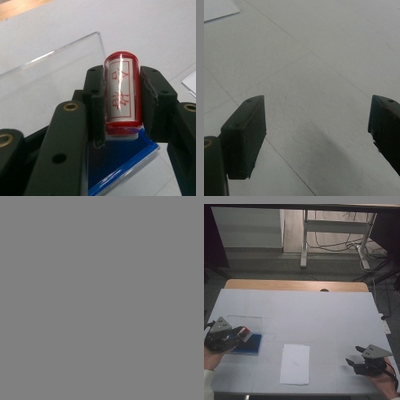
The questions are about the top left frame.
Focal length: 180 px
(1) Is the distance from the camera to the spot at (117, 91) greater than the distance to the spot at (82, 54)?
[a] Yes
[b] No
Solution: [b] No
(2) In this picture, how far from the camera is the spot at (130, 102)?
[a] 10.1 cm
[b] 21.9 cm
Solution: [a] 10.1 cm
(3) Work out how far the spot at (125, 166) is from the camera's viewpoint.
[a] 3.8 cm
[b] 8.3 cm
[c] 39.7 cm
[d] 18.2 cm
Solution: [d] 18.2 cm
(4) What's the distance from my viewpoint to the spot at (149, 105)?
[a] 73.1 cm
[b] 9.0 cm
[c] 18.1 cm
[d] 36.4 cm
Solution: [b] 9.0 cm
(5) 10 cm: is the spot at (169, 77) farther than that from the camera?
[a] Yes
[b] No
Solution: [a] Yes
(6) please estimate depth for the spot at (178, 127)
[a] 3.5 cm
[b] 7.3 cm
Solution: [b] 7.3 cm
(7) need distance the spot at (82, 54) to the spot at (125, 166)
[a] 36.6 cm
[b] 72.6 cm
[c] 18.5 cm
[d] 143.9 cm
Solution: [c] 18.5 cm
